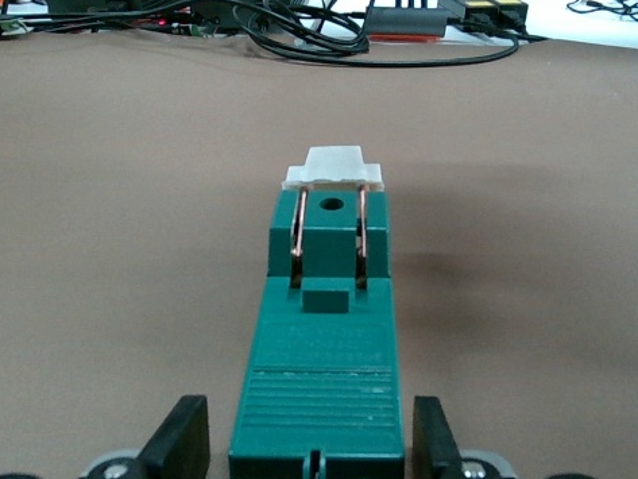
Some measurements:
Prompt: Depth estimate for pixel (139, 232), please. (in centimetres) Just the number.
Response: 26.2

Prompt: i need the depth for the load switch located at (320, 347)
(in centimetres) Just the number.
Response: 15.2

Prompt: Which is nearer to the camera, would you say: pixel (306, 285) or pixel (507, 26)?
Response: pixel (306, 285)

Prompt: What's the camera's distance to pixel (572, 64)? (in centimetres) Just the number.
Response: 49.4

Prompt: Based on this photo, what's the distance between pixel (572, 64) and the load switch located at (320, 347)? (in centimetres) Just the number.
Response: 46.8

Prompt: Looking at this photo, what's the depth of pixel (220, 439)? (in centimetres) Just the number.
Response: 16.3

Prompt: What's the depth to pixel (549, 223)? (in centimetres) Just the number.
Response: 26.1

